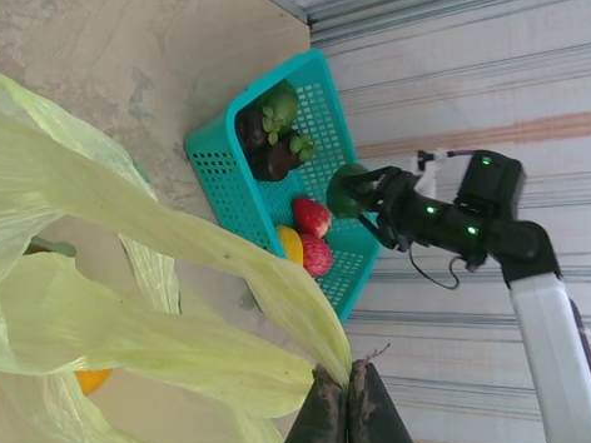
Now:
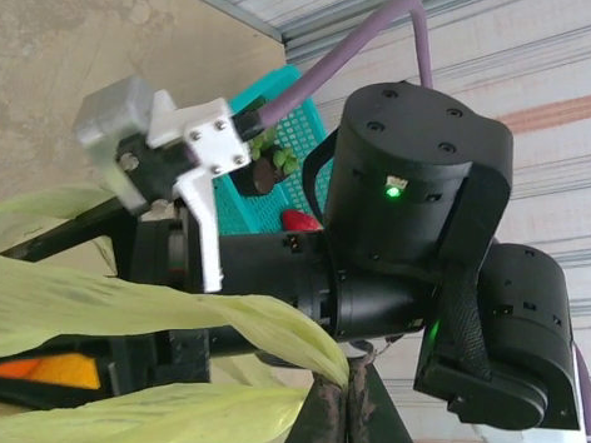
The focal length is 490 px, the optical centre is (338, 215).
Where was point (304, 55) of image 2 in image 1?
[329, 39]
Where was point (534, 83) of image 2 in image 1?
[564, 90]
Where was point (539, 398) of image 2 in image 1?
moved
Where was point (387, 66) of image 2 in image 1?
[414, 59]
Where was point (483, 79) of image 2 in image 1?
[512, 81]
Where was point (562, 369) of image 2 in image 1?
moved
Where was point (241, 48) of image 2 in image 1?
[266, 26]
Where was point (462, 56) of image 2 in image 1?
[492, 56]
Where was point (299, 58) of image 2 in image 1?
[324, 41]
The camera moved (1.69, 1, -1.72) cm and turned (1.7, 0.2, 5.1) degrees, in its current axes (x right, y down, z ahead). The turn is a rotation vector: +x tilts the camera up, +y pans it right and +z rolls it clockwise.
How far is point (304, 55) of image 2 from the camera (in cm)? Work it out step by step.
Same point in image 1: (329, 39)
Lens distortion: small
Corrected for the turn = (329, 39) rotated by (-1.7, -0.2, -5.1) degrees = (313, 57)
Parallax in x = 313 − 304 = 9 px, too small to triangulate
Estimated depth ≈ 94.0 cm
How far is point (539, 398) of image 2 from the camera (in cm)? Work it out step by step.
Same point in image 1: it moved, so can't triangulate
Estimated depth ≈ 21.0 cm
